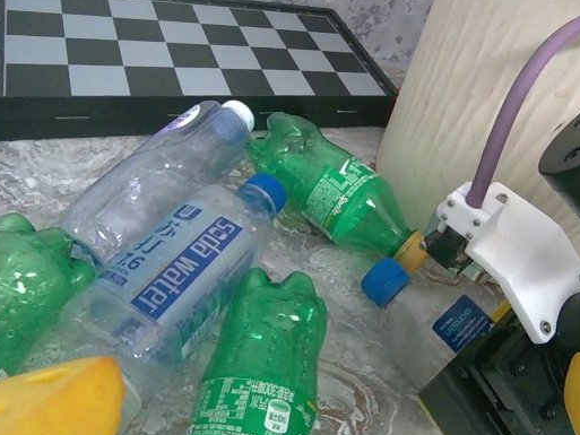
Q1. If a robot cleared objects in order of distance from the camera, nearest first, would the white cap near (237, 106) be cleared before the green bottle near (256, 408)?
A1. no

Q2. With only the camera's flash as light, would the white cap near (237, 106) receive more flash light than the green bottle near (256, 408)?
A2. no

Q3. If the checkerboard near (65, 41) were pushed sideways toward the image's nearest edge, would it go left or right?
A3. left

Q4. If the blue label near (464, 321) were nudged slightly to the right from the camera's view, would the blue label near (464, 321) and the white cap near (237, 106) end up further apart or closer together?
A4. further apart

Q5. Of the two upright gridlines in a rule-of-thirds overlay, which one, left or right, is more distant from the blue label near (464, 321)?
A5. left

Q6. If the blue-labelled bottle near (147, 310) slid a bit rightward in the camera's view, would the room between it and the gripper become larger or smaller?
A6. smaller

